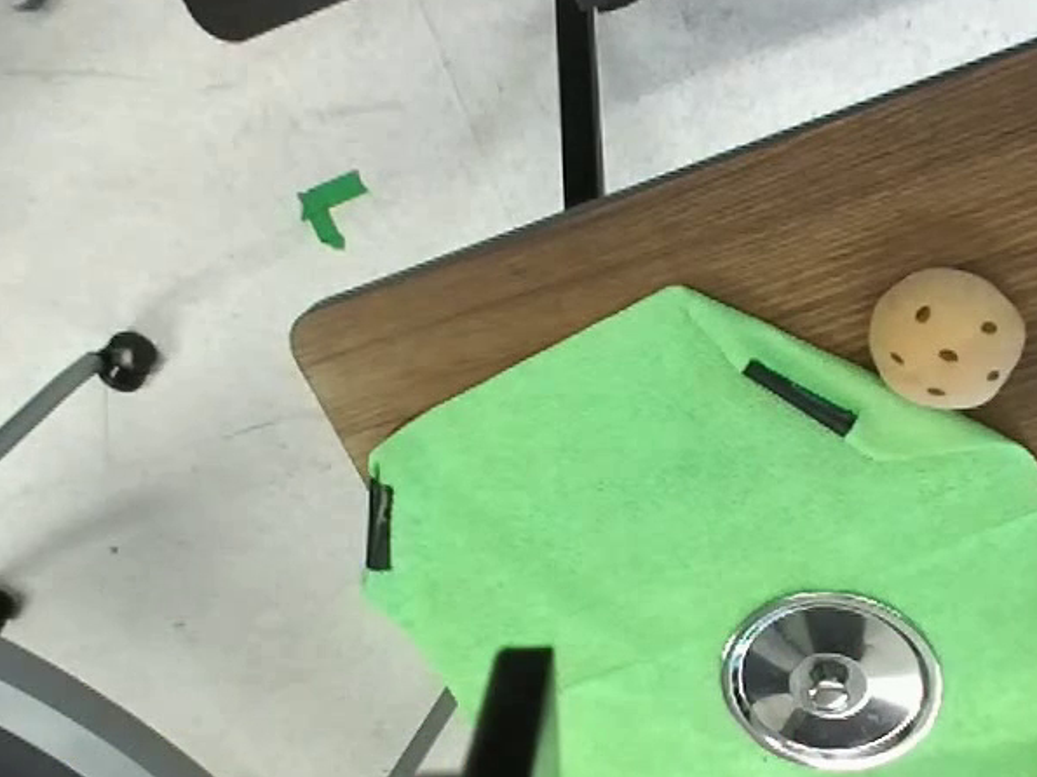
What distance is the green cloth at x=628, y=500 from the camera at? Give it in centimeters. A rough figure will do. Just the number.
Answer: 55
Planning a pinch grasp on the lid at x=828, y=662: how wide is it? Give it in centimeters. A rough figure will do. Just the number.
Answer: 10
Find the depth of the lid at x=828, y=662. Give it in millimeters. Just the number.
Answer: 569
